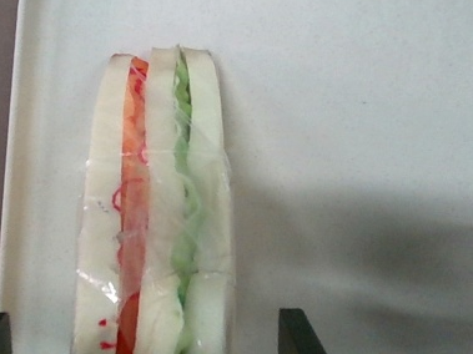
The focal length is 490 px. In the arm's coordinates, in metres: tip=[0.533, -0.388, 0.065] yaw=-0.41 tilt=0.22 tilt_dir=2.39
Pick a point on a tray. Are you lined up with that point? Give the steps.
Tray: pixel (422, 61)
Going straight down, the gripper lands at: (141, 297)
Gap right in the picture ≈ 0.102 m
Gap up in the picture ≈ 0.081 m
Picture right, in the arm's axes = (cos(yaw), sin(yaw)) = (cos(-0.41), sin(-0.41)) = (0.917, -0.399)
Picture up, in the arm's axes = (-sin(yaw), cos(yaw)) = (0.399, 0.917)
Move = gap right · picture right + gap up · picture up = 0.102 · (0.917, -0.399) + 0.081 · (0.399, 0.917) = (0.126, 0.034) m
Goal = tip + move = (0.533, -0.388) + (0.126, 0.034) = (0.659, -0.354) m
Distance to move = √(0.126² + 0.034²) = 0.131 m
Lined up (within 0.02 m)? 0.131 ≥ 0.02, so no
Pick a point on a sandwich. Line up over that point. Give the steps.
Sandwich: pixel (155, 259)
Going straight down, the gripper lands at: (141, 297)
Gap right in the picture ≈ 0.009 m
Gap up in the picture ≈ 0.018 m
Picture right, in the arm's axes = (cos(yaw), sin(yaw)) = (cos(-0.41), sin(-0.41)) = (0.917, -0.399)
Picture up, in the arm's axes = (-sin(yaw), cos(yaw)) = (0.399, 0.917)
Move = gap right · picture right + gap up · picture up = 0.009 · (0.917, -0.399) + 0.018 · (0.399, 0.917) = (0.015, 0.013) m
Goal = tip + move = (0.533, -0.388) + (0.015, 0.013) = (0.548, -0.375) m
Distance to move = √(0.015² + 0.013²) = 0.01985 m
Lined up to begin with (within 0.02 m)? 0.01985 < 0.02, so yes
